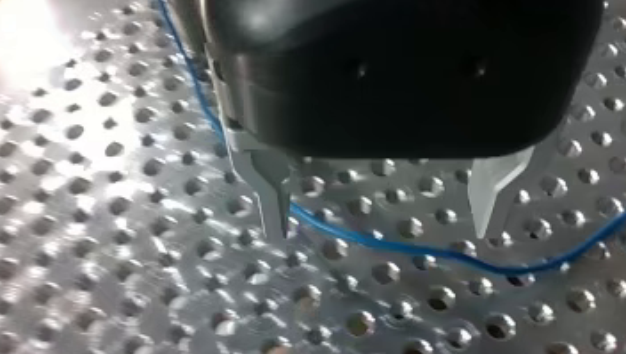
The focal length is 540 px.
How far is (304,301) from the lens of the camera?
0.590 feet

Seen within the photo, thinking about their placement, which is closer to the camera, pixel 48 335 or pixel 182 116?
pixel 48 335

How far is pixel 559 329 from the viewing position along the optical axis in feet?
0.546

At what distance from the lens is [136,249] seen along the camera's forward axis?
19.7cm

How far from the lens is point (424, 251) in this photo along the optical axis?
0.186 meters

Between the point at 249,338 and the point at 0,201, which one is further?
the point at 0,201

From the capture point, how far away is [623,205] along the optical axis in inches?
7.44

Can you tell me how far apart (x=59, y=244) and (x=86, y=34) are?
4.47 inches

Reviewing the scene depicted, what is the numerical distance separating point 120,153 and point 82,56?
6.4cm

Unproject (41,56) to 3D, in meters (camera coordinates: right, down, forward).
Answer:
(-0.125, -0.055, 0.260)

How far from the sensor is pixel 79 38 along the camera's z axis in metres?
0.265

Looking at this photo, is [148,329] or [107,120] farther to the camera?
[107,120]

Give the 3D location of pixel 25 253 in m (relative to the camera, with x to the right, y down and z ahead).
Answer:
(-0.103, 0.028, 0.200)

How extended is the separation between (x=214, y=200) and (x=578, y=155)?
0.140 metres

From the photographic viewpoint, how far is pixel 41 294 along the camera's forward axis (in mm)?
191

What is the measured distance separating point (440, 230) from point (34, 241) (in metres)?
0.147

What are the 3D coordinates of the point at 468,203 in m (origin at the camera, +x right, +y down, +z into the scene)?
(0.057, 0.010, 0.195)

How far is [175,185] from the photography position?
0.212 m

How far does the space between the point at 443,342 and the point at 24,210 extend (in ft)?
0.530

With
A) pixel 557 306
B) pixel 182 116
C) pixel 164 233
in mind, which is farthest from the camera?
pixel 182 116

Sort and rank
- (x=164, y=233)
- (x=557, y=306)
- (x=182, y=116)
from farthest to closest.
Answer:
(x=182, y=116)
(x=164, y=233)
(x=557, y=306)

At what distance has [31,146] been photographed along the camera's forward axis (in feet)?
0.752

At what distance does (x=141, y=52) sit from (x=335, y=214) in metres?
0.126
